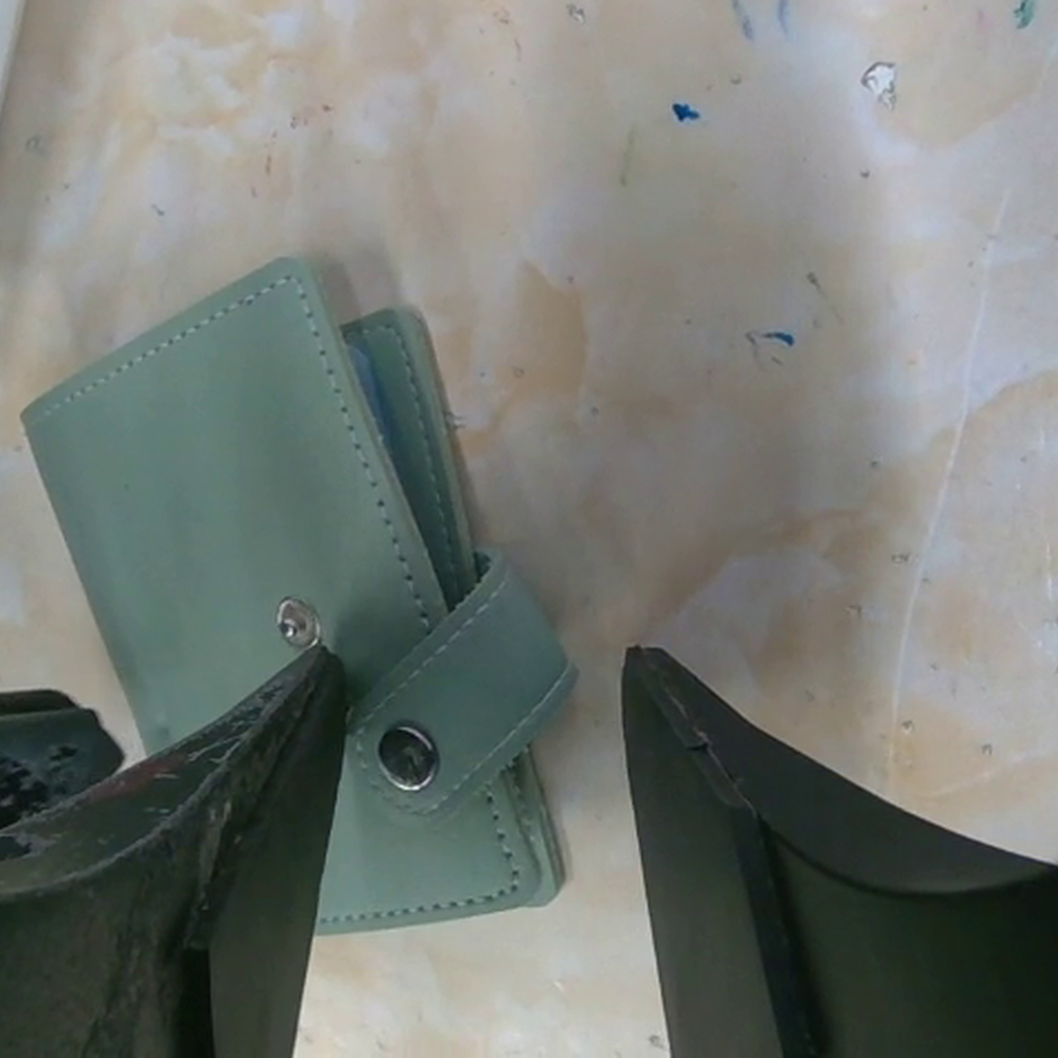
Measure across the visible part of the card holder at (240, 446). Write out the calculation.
True span ≈ 10.5 cm
Opposite edges: (186, 313), (451, 917)
Apparent span = √((451 − 186)² + (917 − 313)²) = 660 px
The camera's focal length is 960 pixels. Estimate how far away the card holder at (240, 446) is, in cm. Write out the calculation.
Depth = focal length × true span / apparent span = 960 × 10.5 / 660 = 15.3 cm
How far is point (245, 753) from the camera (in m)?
0.10
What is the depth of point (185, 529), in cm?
16.0
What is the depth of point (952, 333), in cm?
12.7
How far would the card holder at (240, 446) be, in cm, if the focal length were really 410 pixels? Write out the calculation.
Depth = focal length × true span / apparent span = 410 × 10.5 / 660 = 6.5 cm
